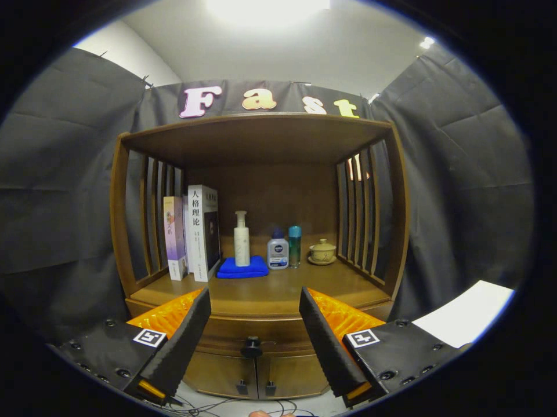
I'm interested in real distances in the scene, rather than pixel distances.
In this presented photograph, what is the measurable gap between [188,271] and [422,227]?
1.115 meters

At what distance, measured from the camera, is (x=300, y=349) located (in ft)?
0.844

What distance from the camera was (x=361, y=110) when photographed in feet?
4.234

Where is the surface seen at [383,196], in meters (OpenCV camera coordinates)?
(0.661, -0.091, 1.068)

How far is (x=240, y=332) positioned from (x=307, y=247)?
1.344 ft

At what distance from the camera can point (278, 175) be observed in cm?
63.1

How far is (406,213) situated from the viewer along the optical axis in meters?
0.283

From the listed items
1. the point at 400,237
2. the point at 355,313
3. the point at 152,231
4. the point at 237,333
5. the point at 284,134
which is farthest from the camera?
the point at 152,231

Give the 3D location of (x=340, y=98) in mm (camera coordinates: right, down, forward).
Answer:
(543, -1046, 1267)

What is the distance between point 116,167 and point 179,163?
257mm

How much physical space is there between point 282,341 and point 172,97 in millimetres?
1570

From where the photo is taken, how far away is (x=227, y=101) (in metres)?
1.056

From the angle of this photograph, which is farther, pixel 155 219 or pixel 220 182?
pixel 220 182

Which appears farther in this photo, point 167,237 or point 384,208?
point 384,208

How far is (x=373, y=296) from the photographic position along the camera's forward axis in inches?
12.01

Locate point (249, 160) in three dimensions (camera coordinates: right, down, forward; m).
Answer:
(-0.084, -0.168, 0.551)

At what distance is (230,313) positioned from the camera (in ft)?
0.885

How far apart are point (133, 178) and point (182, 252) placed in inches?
27.65

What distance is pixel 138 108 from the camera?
33.73 inches

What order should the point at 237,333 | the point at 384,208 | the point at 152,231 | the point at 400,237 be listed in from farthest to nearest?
the point at 384,208
the point at 152,231
the point at 400,237
the point at 237,333

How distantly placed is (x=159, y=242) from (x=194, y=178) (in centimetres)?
29.7

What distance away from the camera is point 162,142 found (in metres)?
0.328

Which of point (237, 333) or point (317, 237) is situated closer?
point (237, 333)
